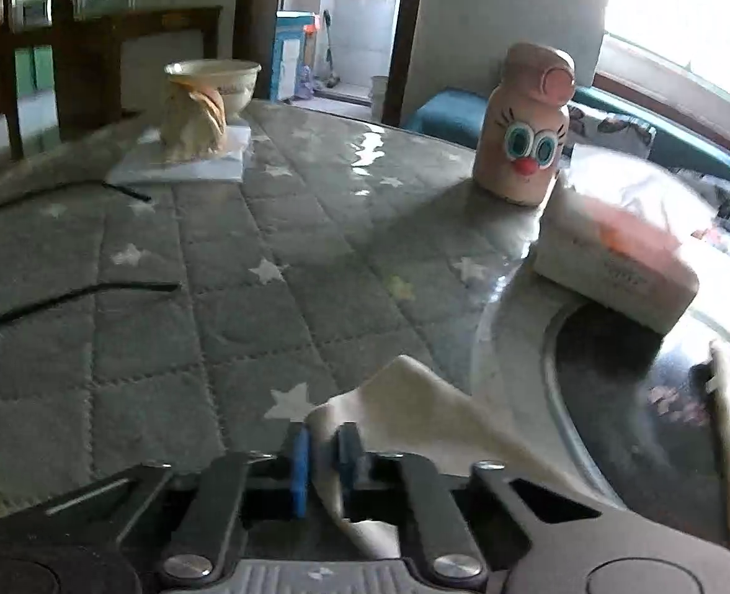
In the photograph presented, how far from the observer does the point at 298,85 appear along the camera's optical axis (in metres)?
3.321

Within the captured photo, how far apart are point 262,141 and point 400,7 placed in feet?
5.479

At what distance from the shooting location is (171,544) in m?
0.060

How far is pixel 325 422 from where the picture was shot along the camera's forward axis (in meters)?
0.163

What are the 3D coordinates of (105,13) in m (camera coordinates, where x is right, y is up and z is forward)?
(-1.125, 1.307, 1.538)

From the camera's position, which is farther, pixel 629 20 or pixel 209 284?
pixel 629 20

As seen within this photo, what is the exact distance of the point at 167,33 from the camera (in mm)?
1744

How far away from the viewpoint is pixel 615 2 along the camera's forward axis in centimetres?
189.3

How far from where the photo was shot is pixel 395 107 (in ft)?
6.335

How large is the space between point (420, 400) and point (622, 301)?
20.1cm

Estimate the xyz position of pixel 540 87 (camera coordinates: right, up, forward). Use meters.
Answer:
(0.154, 0.181, 0.348)

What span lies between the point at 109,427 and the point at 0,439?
51 millimetres

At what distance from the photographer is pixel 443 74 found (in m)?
1.774

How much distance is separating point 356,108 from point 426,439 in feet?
11.293

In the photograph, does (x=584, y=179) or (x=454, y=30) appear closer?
(x=584, y=179)

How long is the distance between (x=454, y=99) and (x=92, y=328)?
146.9cm

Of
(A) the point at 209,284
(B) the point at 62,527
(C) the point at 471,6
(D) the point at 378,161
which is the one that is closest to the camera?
(B) the point at 62,527

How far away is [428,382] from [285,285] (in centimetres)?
10.8

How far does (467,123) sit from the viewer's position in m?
1.173

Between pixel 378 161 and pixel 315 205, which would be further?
pixel 378 161

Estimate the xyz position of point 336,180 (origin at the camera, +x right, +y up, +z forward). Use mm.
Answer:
(-23, 101, 388)

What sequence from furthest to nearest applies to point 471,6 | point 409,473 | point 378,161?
point 471,6 > point 378,161 > point 409,473

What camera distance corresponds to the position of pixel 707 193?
4.711 feet
